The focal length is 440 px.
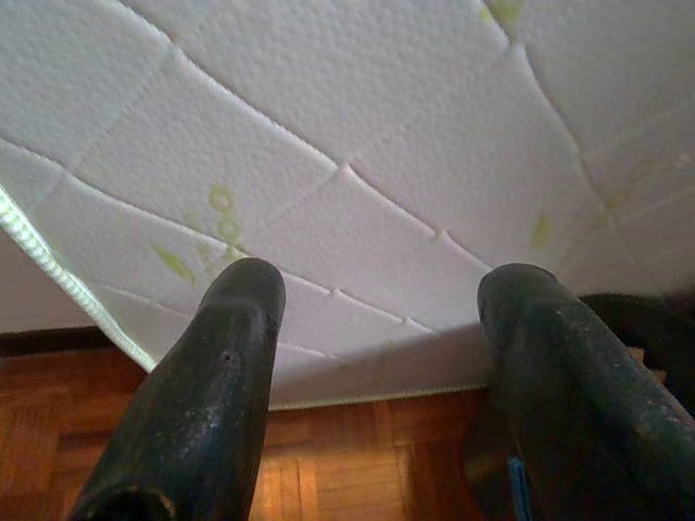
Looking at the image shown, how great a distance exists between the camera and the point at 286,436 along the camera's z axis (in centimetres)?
67.7

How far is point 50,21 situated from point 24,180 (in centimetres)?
10.3

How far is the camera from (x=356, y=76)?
209 millimetres

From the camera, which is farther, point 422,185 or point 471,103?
point 422,185

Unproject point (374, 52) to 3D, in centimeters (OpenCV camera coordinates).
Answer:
(1.0, -9.7, 19.9)

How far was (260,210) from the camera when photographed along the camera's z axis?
11.05 inches

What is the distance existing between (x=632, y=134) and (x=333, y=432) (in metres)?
0.578

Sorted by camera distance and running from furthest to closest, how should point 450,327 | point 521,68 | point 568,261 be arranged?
point 450,327 > point 568,261 > point 521,68

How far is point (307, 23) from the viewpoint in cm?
18.5

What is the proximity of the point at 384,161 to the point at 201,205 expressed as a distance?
11.6 cm

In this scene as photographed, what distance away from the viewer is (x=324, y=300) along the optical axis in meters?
0.397

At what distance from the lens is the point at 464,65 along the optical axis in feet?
0.690

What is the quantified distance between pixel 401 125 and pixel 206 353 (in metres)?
0.199

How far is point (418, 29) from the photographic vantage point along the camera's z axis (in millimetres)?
193

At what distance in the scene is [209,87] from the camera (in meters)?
0.204

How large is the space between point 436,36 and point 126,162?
0.171m

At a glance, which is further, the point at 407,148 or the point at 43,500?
the point at 43,500

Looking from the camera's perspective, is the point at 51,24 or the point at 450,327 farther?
the point at 450,327

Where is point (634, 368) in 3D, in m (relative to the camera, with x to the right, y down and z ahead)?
(0.040, 0.015, 0.062)

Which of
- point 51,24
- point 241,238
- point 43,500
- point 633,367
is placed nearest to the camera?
point 633,367

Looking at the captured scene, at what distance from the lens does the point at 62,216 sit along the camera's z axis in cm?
26.7

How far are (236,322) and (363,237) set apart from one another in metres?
0.250

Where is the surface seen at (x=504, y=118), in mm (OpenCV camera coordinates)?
(84, -81, 241)
